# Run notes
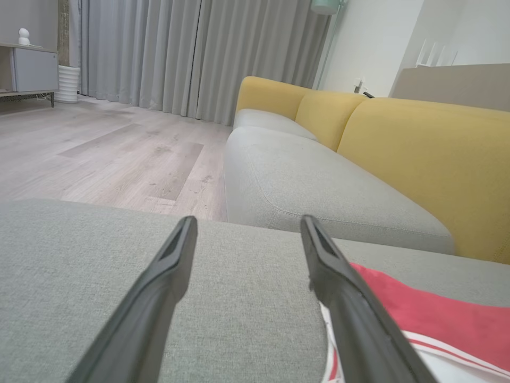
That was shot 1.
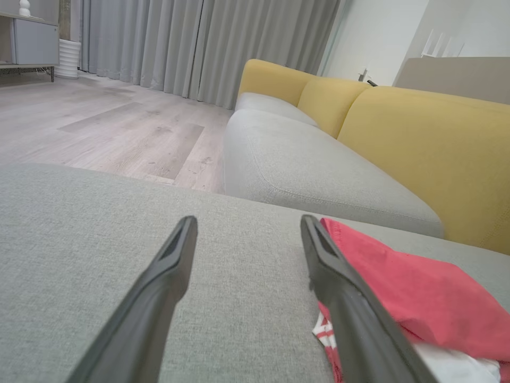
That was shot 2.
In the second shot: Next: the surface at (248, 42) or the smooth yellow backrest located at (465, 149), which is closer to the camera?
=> The smooth yellow backrest located at (465, 149).
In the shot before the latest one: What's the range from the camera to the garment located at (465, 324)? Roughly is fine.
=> About 25 cm.
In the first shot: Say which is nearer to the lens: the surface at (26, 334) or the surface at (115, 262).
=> The surface at (26, 334).
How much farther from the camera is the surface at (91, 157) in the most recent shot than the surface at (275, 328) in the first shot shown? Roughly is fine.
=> 98 cm.
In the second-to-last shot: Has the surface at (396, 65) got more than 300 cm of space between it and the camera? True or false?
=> False.
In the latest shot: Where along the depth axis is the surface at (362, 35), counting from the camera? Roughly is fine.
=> About 236 cm.
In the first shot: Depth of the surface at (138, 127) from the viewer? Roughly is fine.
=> About 233 cm.
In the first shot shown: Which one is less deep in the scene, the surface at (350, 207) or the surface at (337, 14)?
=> The surface at (350, 207).
